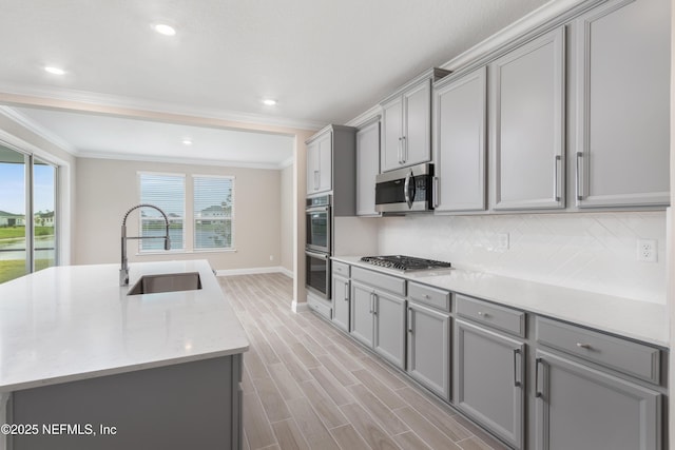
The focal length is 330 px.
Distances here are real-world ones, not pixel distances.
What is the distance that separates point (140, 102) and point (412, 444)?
163 inches

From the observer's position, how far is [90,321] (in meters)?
1.39

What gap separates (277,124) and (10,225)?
367 centimetres

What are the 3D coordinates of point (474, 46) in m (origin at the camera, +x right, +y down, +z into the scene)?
(1.06, -1.38, 2.55)

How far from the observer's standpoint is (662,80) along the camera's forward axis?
1.38 m

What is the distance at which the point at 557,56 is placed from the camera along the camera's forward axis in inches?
69.7

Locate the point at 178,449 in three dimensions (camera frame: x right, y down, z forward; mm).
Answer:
(-527, 746, 1096)

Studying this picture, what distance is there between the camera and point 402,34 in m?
2.40

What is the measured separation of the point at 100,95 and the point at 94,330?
129 inches

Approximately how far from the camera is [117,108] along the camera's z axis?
3662 millimetres

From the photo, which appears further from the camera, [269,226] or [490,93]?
[269,226]

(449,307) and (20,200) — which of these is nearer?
(449,307)

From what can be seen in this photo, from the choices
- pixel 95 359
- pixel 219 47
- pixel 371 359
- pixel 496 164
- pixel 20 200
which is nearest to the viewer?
pixel 95 359

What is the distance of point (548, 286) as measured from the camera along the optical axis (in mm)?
2131

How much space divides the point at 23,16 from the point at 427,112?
291 centimetres

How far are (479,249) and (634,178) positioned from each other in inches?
52.7

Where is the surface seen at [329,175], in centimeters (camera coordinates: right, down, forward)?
(-10, -60, 398)

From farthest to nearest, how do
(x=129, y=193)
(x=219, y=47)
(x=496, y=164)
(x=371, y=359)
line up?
(x=129, y=193) → (x=371, y=359) → (x=219, y=47) → (x=496, y=164)

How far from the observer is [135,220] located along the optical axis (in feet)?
22.8

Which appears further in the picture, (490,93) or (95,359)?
(490,93)

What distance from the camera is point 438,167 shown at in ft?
8.49

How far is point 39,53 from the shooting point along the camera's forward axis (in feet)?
8.75

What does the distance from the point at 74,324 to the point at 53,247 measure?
5987 mm
